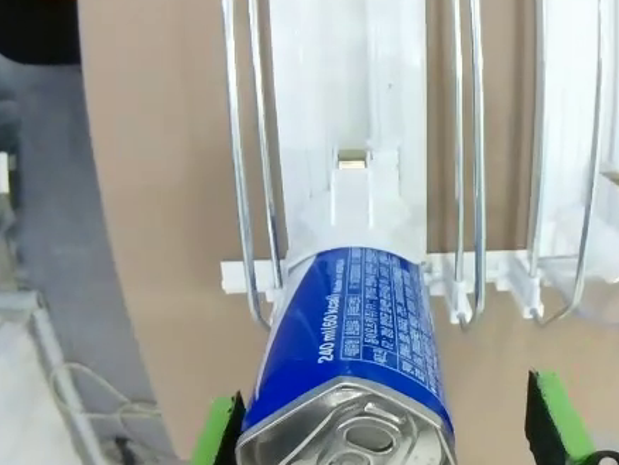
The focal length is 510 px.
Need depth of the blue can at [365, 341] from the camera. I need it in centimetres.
approximately 11.7 centimetres
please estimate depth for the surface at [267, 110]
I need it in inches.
approximately 8.8 inches
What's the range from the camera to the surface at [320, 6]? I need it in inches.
approximately 7.9 inches
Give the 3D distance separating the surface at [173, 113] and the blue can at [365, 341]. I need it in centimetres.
approximately 15.9 centimetres
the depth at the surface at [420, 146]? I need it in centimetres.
approximately 21.7 centimetres
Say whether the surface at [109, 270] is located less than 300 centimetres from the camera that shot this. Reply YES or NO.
YES
